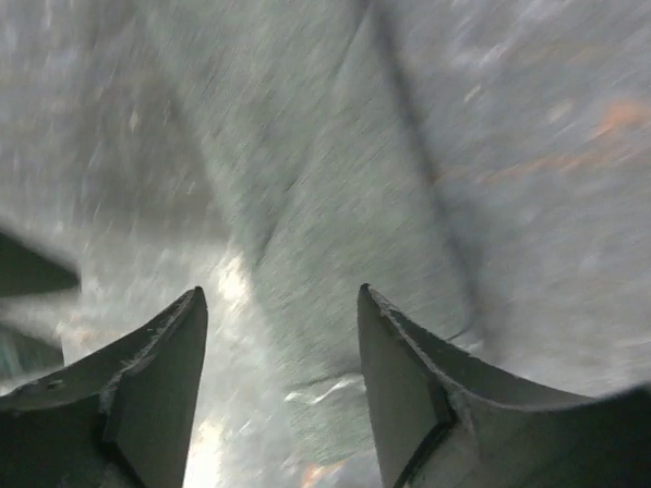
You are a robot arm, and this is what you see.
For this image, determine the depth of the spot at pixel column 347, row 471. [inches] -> 9.3
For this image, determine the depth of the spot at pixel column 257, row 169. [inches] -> 8.0
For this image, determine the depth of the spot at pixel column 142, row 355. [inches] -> 3.5
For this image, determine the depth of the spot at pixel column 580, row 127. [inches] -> 7.4
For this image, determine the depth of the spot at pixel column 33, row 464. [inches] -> 2.0
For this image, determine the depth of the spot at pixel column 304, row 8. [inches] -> 7.2
